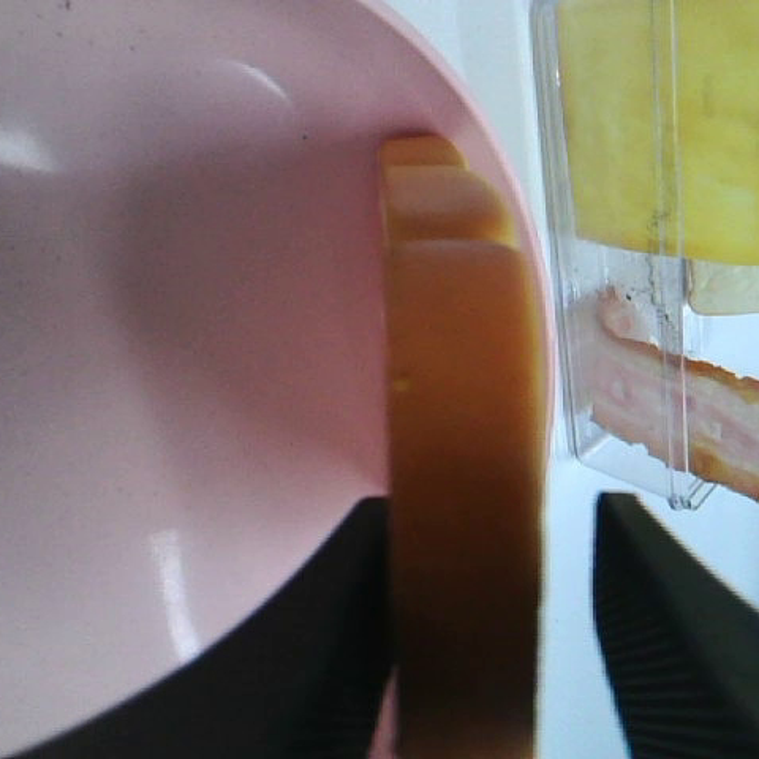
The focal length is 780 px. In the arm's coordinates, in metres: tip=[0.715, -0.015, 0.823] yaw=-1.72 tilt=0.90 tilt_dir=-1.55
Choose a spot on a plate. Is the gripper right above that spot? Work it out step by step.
Plate: at (187, 418)
Going straight down, the gripper lands at: (181, 426)
Error right in the picture ≈ 0.002 m
Error up in the picture ≈ 0.001 m
Picture right, in the arm's axes = (cos(yaw), sin(yaw)) = (cos(-1.72), sin(-1.72)) = (-0.149, -0.989)
Picture up, in the arm's axes = (-sin(yaw), cos(yaw)) = (0.989, -0.149)
Move = error right × picture right + error up × picture up = 0.002 × (-0.149, -0.989) + 0.001 × (0.989, -0.149) = (0.001, -0.002) m
New position = tip + move = (0.715, -0.015) + (0.001, -0.002) = (0.716, -0.017) m
Distance to move = √(0.001² + (-0.002)²) = 0.002 m
Lined up (within 0.02 m)? 0.002 < 0.02, so yes
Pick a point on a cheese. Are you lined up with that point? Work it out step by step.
Cheese: at (721, 188)
Going straight down, the gripper lands at: (181, 426)
Error right in the picture ≈ 0.143 m
Error up in the picture ≈ 0.052 m
Picture right, in the arm's axes = (cos(yaw), sin(yaw)) = (cos(-1.72), sin(-1.72)) = (-0.149, -0.989)
Picture up, in the arm's axes = (-sin(yaw), cos(yaw)) = (0.989, -0.149)
Move = error right × picture right + error up × picture up = 0.143 × (-0.149, -0.989) + 0.052 × (0.989, -0.149) = (0.030, -0.149) m
New position = tip + move = (0.715, -0.015) + (0.030, -0.149) = (0.745, -0.164) m
Distance to move = √(0.030² + (-0.149)²) = 0.152 m
Lined up (within 0.02 m)? 0.152 ≥ 0.02, so no
